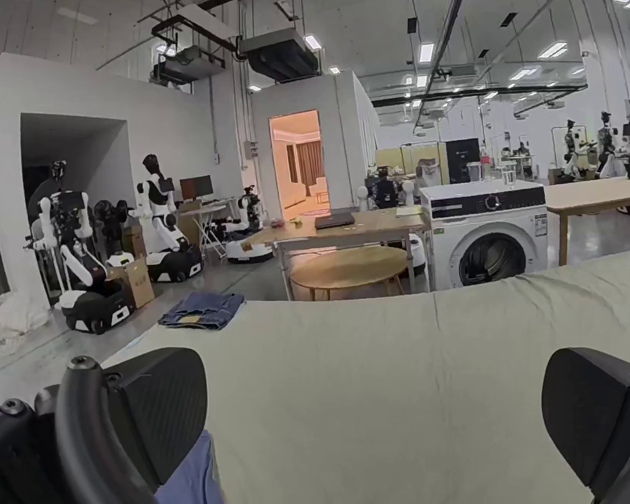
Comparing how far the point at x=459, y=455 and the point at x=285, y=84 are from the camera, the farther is the point at x=285, y=84.
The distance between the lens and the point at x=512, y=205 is 1.2 meters.
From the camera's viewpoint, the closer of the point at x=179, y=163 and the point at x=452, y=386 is the point at x=452, y=386.
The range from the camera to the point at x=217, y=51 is 4.9 meters.
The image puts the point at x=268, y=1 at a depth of 5.3 meters.
